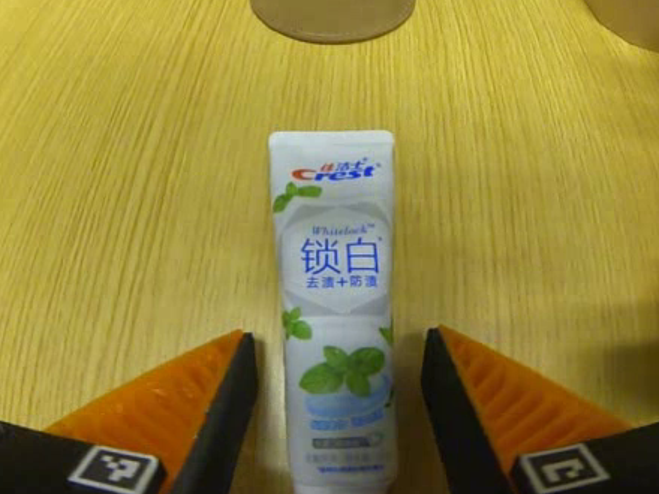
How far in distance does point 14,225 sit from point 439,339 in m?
0.162

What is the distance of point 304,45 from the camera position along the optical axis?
0.195m

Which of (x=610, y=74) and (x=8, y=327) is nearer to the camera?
(x=8, y=327)

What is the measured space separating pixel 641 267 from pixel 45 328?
223 mm

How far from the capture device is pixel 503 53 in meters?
0.194

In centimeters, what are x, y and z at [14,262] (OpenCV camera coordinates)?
(-12.0, 1.3, 15.7)

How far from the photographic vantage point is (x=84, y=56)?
0.632ft

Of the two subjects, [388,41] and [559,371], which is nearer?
[559,371]

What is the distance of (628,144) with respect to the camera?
0.577 feet

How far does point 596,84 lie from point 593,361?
14.2cm

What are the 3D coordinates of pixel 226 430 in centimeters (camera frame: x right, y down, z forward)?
(-2.5, 5.2, 10.9)

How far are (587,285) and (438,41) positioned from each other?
13.8cm

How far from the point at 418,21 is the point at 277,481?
0.739 ft

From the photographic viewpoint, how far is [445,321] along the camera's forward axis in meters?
0.156

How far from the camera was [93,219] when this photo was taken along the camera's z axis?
16.5 centimetres

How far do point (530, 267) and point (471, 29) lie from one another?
0.435ft

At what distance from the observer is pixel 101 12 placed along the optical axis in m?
0.204

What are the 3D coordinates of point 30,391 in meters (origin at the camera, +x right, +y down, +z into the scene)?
(-0.106, 0.065, 0.143)

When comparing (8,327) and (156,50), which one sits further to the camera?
(156,50)

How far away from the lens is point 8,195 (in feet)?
0.544

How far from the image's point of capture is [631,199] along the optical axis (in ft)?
0.549
